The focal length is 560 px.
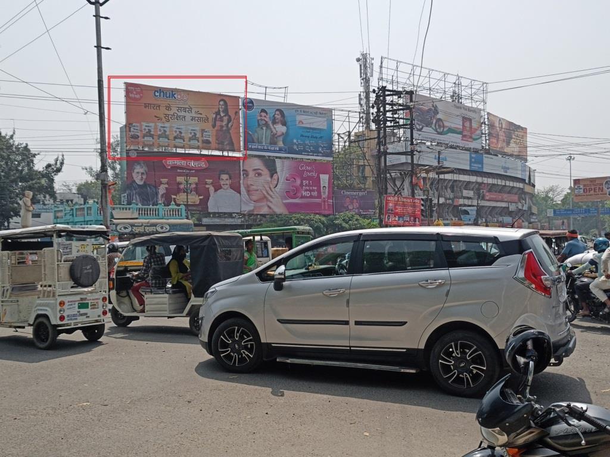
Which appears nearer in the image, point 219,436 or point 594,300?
point 219,436

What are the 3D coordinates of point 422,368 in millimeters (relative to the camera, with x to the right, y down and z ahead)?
(1277, 1522, 6039)

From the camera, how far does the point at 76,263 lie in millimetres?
9438

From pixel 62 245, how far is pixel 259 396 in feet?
17.6

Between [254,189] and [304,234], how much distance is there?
96.6 ft

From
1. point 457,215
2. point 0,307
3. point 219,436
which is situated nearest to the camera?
point 219,436

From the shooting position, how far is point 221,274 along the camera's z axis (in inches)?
408

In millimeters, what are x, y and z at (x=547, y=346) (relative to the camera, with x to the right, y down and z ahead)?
(1136, 555, 2611)

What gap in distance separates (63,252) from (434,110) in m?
58.7

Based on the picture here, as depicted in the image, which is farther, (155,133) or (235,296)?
(155,133)

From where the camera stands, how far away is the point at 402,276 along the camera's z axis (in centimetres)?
614

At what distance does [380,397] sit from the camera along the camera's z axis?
588cm

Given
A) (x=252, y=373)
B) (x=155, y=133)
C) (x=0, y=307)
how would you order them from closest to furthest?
(x=252, y=373)
(x=0, y=307)
(x=155, y=133)

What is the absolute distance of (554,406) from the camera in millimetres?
2646

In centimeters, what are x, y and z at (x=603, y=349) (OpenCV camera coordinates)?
(442, 180, 824)

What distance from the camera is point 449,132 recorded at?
6594cm

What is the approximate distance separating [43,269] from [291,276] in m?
5.37

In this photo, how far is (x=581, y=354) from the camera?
7.83 m

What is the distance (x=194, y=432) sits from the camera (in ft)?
15.9

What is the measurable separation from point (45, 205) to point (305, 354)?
54.5m

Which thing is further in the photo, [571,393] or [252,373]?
[252,373]

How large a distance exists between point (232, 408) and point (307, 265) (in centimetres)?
201

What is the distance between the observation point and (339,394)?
6.02 meters
